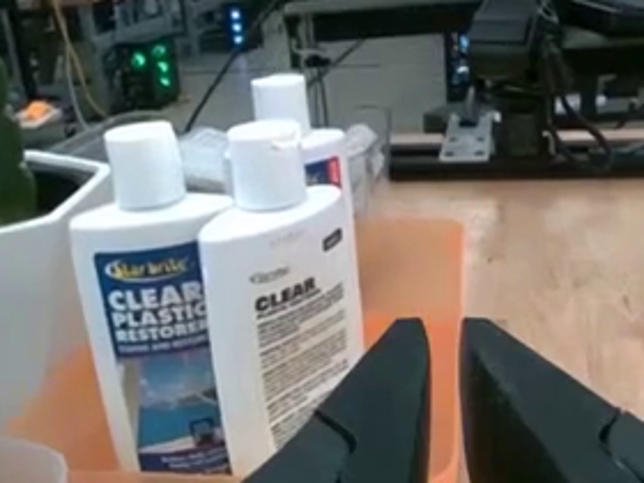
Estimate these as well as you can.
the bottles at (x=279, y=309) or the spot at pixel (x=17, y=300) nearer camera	The bottles at (x=279, y=309).
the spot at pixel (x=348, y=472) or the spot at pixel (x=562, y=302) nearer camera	The spot at pixel (x=348, y=472).
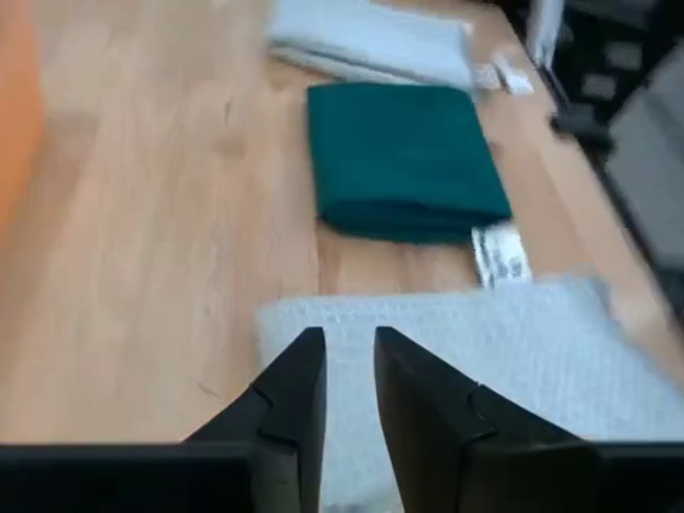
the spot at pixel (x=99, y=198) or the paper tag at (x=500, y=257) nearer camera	The spot at pixel (x=99, y=198).
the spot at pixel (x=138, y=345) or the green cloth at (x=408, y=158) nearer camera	The spot at pixel (x=138, y=345).
